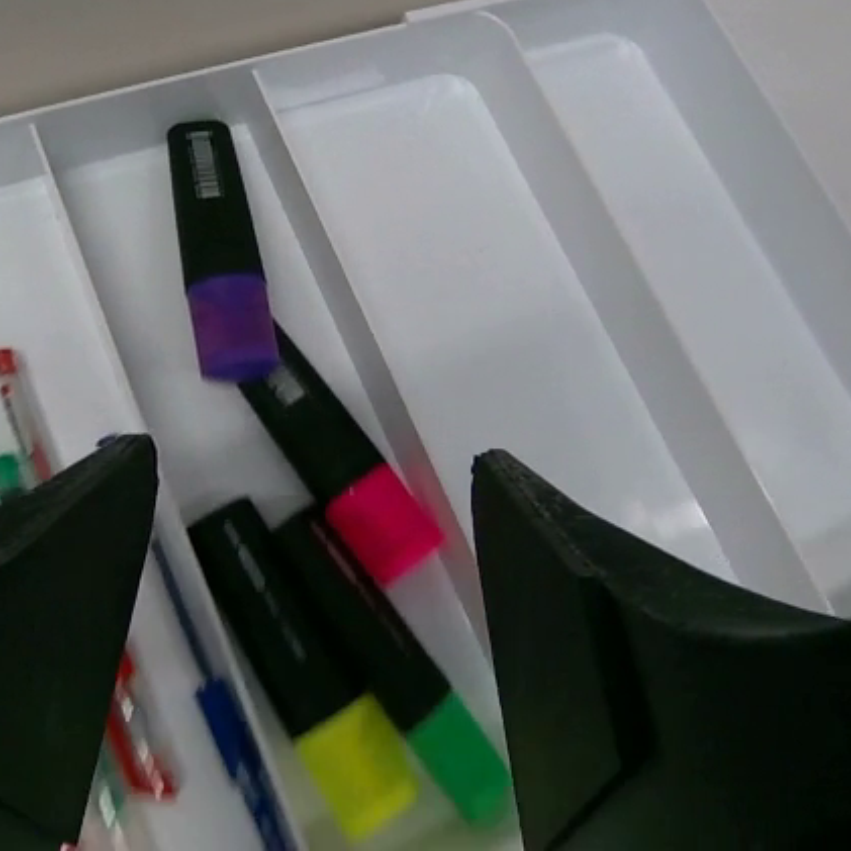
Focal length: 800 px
<question>Quick one: fingertip distance to the purple-capped highlighter at pixel (227, 294)? [millimetres] Tell me briefly.</question>
<answer>124 millimeters, roughly.</answer>
<question>Quick one: fingertip distance to the blue marker at pixel (231, 734)? [millimetres] Tell me briefly.</question>
<answer>129 millimeters, roughly.</answer>
